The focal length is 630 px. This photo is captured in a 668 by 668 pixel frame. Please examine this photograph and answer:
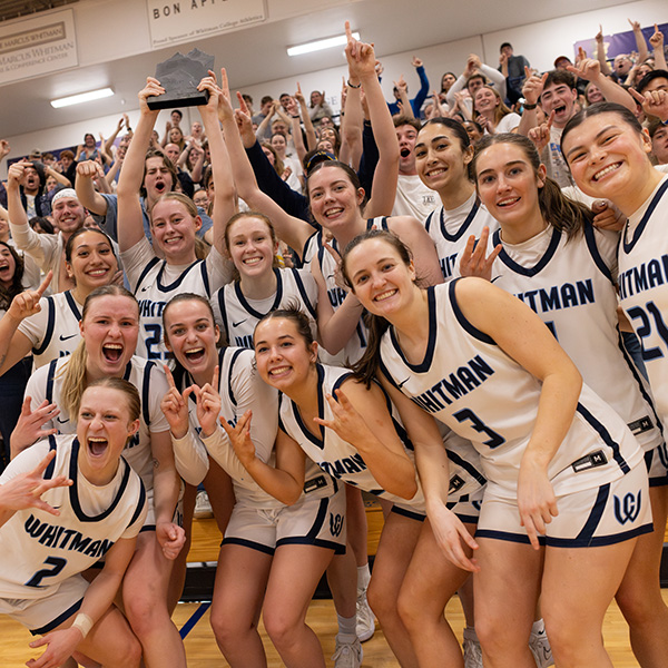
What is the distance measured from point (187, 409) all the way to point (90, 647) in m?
0.96

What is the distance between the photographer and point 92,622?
2.33m

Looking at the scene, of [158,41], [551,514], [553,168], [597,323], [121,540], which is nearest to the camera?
[551,514]

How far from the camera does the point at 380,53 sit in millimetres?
11078

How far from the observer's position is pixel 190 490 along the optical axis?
2971 mm

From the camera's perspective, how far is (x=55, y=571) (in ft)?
7.73

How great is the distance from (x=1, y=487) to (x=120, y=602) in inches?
30.1

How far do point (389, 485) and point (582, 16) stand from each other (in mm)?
10669

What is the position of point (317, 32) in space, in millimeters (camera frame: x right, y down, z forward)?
(-253, -4724, 9828)

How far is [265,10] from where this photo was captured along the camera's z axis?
9062mm

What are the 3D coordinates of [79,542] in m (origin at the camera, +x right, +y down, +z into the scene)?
(-0.96, 0.79, 2.36)

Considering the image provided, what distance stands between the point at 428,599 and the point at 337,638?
3.07ft

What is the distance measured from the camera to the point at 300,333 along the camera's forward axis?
248cm

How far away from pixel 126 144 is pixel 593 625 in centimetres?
775

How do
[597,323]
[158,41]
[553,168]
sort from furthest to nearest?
[158,41] → [553,168] → [597,323]

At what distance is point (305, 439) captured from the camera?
2.50 meters

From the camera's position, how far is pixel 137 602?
7.91ft

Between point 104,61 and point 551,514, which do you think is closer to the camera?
point 551,514

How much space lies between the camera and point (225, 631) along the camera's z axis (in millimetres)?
2508

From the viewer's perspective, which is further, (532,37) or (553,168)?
(532,37)

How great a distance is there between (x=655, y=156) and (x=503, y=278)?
1.98 meters

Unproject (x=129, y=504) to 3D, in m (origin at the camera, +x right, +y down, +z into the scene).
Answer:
(-0.79, 0.66, 2.43)

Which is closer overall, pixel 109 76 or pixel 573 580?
pixel 573 580
